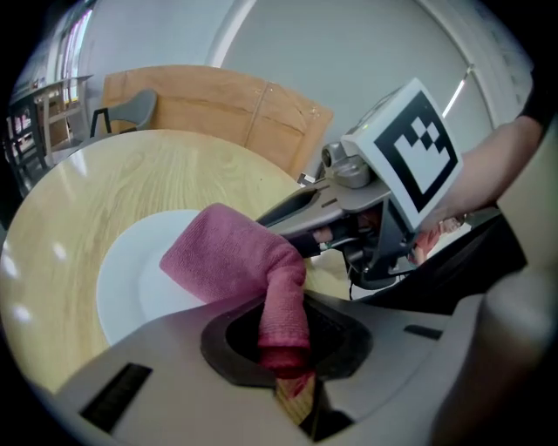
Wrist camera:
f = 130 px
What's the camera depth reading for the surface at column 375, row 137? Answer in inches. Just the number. 2.5
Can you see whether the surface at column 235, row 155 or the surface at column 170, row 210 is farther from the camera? surface at column 235, row 155
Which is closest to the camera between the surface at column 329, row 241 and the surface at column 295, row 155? surface at column 329, row 241
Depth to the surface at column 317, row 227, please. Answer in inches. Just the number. 4.0
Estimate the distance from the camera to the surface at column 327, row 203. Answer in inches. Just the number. 4.2
